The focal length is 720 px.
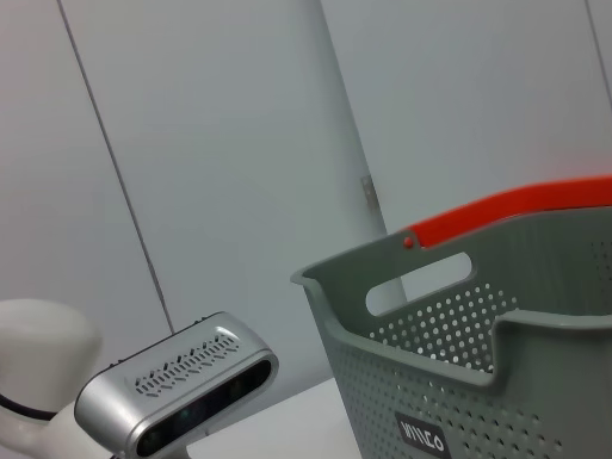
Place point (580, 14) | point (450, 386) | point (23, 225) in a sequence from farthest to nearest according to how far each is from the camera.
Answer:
point (23, 225) → point (580, 14) → point (450, 386)

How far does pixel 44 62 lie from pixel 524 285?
0.560 meters

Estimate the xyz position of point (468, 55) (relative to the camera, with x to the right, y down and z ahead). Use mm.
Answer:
(159, -171, 713)

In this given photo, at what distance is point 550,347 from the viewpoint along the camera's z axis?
1.016 feet

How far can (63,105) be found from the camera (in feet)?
2.666

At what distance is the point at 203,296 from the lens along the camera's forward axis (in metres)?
0.879

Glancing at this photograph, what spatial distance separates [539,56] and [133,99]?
453mm

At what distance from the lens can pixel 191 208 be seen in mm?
870

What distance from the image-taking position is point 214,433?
858 millimetres

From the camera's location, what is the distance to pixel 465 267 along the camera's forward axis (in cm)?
85.3

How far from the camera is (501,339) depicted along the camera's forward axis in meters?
0.330

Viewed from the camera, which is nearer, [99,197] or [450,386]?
[450,386]

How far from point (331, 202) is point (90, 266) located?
0.309m

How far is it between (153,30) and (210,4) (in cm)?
7.8

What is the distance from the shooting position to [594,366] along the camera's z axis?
0.298 m

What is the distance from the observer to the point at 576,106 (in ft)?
2.021

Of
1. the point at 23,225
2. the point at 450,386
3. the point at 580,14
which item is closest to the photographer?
the point at 450,386

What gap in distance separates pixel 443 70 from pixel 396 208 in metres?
0.206

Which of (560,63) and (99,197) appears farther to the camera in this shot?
(99,197)

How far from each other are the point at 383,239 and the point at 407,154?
0.245 m

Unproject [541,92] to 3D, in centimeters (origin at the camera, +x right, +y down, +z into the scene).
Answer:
(20.9, -12.2, 64.7)

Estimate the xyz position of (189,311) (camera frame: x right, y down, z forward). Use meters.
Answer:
(-0.141, 0.100, 0.873)

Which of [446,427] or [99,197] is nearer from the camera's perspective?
[446,427]
